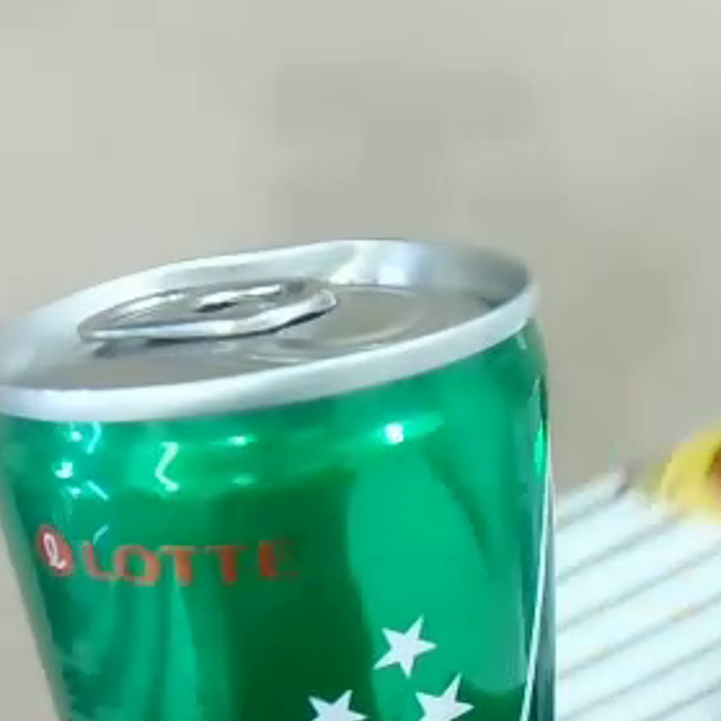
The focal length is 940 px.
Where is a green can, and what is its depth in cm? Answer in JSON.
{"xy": [270, 458], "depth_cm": 7.9}
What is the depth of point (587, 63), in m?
0.30
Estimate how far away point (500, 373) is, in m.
0.09
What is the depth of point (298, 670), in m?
0.09
